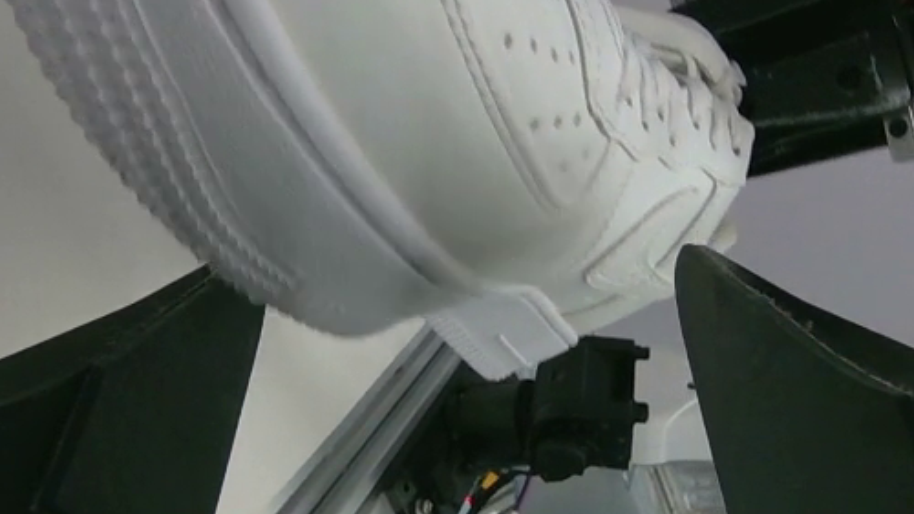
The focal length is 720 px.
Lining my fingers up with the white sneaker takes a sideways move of 1.1 cm to the left.
